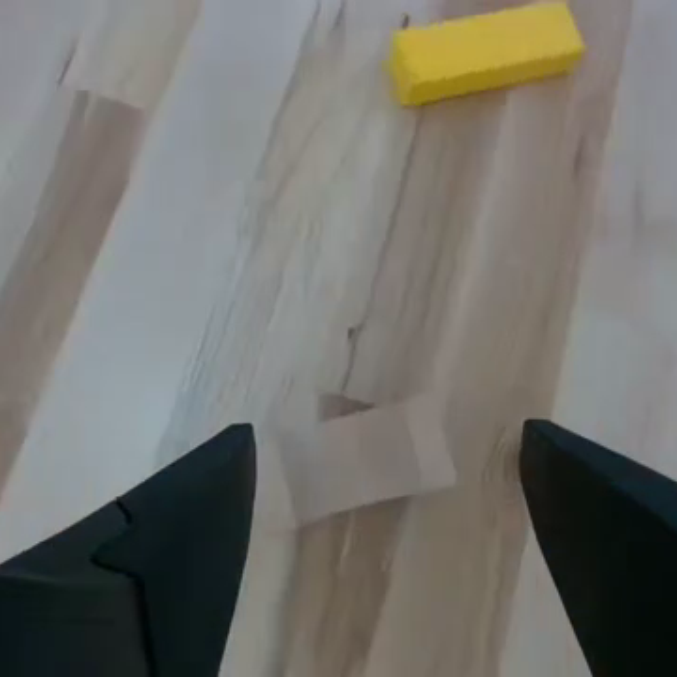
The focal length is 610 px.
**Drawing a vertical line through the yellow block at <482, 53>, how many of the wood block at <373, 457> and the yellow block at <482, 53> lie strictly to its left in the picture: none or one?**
one

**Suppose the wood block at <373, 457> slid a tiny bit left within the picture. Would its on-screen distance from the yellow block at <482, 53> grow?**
yes

